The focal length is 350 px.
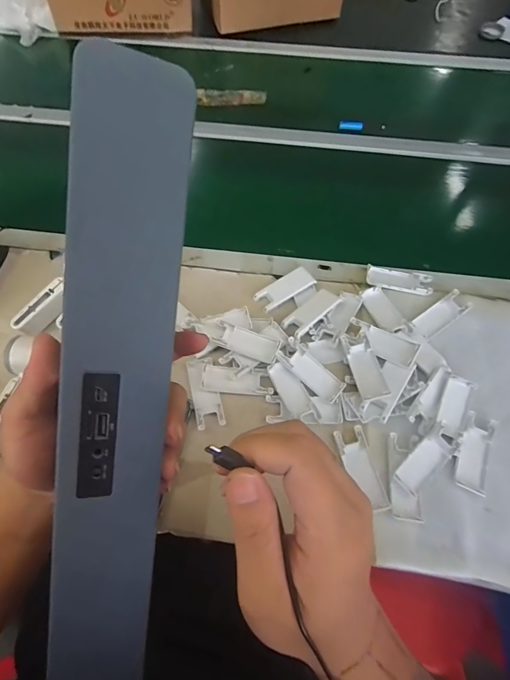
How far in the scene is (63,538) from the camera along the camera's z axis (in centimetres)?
18.7

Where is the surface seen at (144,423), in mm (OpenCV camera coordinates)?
(-62, 47, 195)

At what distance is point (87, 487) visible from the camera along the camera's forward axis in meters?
0.18

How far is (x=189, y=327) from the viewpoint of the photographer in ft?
1.76

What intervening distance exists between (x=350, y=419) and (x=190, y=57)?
1.03 metres

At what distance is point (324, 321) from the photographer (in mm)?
550

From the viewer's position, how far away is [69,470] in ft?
0.59

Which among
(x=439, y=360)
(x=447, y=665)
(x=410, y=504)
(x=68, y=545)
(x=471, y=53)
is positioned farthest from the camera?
(x=471, y=53)

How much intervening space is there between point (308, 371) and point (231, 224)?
0.41m

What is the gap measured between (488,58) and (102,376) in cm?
124.6

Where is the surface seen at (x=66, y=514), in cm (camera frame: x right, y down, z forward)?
(-10.1, 9.3, 18.4)

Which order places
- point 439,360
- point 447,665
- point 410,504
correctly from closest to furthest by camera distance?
point 410,504 → point 439,360 → point 447,665

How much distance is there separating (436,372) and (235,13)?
102.0cm

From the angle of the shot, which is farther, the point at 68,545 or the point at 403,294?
the point at 403,294

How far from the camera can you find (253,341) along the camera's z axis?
52.3 centimetres

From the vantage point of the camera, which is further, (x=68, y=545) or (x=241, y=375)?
(x=241, y=375)

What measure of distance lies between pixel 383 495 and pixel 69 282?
1.445ft

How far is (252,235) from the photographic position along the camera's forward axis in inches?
30.12

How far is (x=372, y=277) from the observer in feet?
1.90

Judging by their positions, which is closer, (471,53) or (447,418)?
(447,418)

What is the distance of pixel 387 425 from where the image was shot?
487 millimetres

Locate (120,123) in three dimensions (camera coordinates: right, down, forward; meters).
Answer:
(-0.062, -0.100, 0.159)

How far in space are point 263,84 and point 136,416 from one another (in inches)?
38.59
